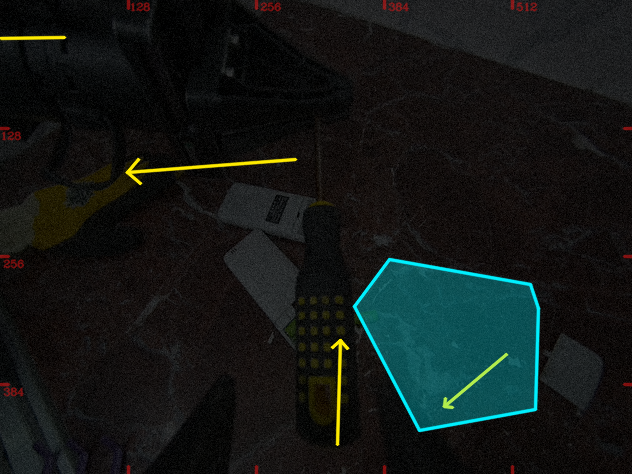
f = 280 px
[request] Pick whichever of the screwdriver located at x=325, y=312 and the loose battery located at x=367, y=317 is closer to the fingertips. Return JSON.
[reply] {"result": "screwdriver"}
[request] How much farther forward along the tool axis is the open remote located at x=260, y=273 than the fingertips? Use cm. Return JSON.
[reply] {"result_cm": 18.5}
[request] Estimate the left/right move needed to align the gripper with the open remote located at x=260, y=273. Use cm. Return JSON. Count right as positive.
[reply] {"right_cm": -4.3}
